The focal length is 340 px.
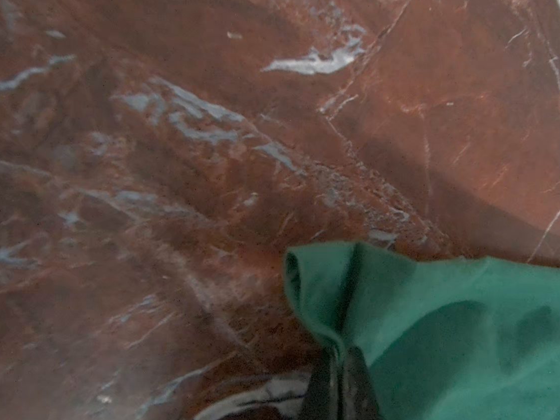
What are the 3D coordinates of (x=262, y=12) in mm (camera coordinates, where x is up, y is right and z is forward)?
(60, -5, 108)

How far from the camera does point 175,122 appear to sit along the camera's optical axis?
0.359ft

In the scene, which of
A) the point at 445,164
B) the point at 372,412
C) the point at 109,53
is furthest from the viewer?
the point at 445,164

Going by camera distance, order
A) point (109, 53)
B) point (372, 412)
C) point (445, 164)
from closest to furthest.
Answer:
point (372, 412)
point (109, 53)
point (445, 164)

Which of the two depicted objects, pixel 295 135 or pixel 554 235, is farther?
pixel 554 235

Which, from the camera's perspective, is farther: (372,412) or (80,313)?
(80,313)

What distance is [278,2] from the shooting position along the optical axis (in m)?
0.11

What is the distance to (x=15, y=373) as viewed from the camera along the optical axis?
11.4 centimetres

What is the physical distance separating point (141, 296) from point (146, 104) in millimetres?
55

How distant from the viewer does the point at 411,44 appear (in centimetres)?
11.8

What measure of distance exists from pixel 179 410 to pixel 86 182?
7.4cm

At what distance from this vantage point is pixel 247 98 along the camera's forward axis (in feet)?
0.37

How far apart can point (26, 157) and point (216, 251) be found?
0.06 m

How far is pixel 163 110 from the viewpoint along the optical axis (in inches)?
4.27

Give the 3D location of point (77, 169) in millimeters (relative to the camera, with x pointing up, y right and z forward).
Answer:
(12, -56, 108)

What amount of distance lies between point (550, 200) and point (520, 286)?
0.04 meters

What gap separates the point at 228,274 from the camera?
4.72 inches

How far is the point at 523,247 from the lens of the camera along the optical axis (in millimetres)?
141

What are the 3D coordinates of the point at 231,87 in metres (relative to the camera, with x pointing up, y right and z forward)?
(0.037, -0.015, 0.110)

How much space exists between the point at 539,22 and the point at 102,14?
6.58 inches

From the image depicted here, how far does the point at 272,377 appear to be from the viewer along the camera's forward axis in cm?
12.8

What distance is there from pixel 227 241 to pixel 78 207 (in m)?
0.04

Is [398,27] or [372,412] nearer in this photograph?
[372,412]
